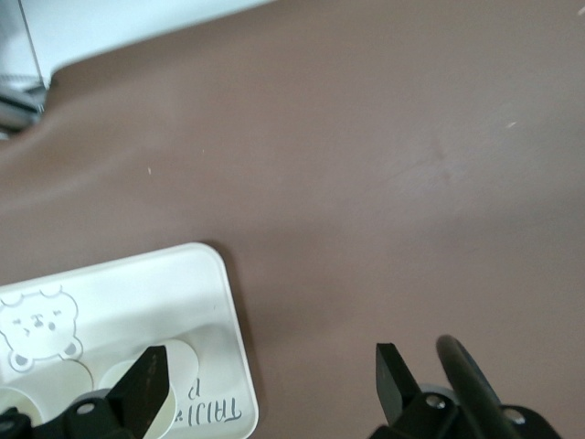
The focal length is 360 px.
Relative to the camera, the surface at <223, 112> sits at a depth of 38.2cm.
Checking the surface at <157, 353> against the surface at <120, 17>, the one with less depth is the surface at <157, 353>.
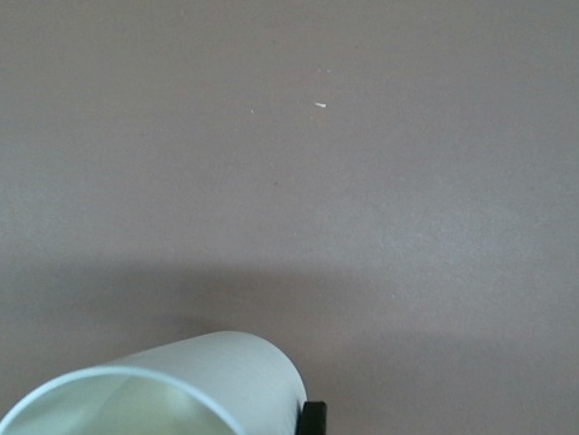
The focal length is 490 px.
Relative to the camera, the surface at <510, 382> sits at a depth of 25.3cm.
Checking the surface at <247, 416> against the surface at <381, 25>, the one with less depth is the surface at <247, 416>.
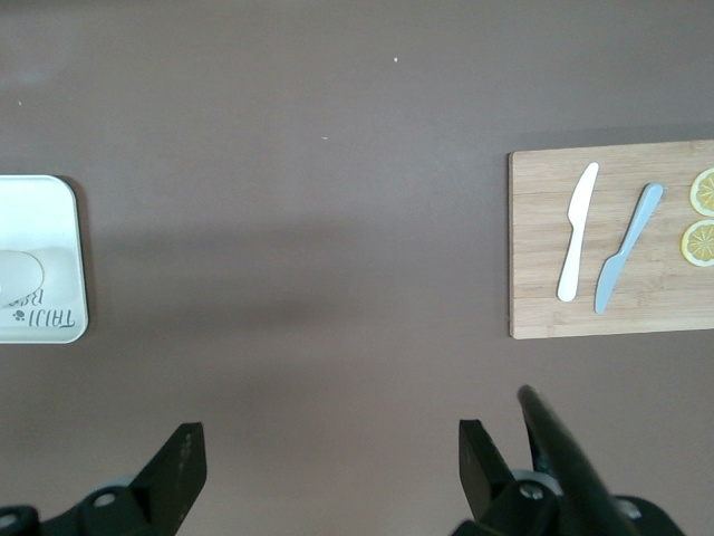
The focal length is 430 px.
Relative to the camera, the surface at <388, 350> sits at a depth of 57.8cm.
Checking the surface at <335, 101> against the surface at <152, 508>, the one with less depth is the surface at <152, 508>.
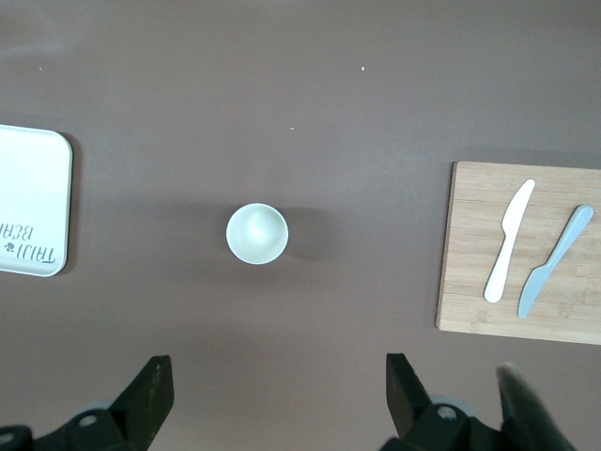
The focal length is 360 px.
Relative to the camera, the surface at <188, 142> sits at a depth of 52.5cm.
